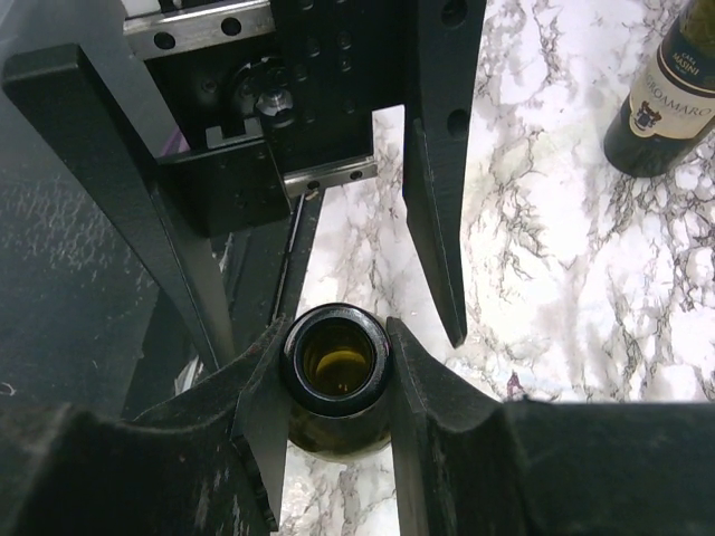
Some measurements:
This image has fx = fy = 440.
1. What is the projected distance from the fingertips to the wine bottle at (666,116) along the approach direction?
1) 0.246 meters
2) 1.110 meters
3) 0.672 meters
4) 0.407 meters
1) 0.246 meters
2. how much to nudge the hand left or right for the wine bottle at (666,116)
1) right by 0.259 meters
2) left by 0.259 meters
1) right by 0.259 meters
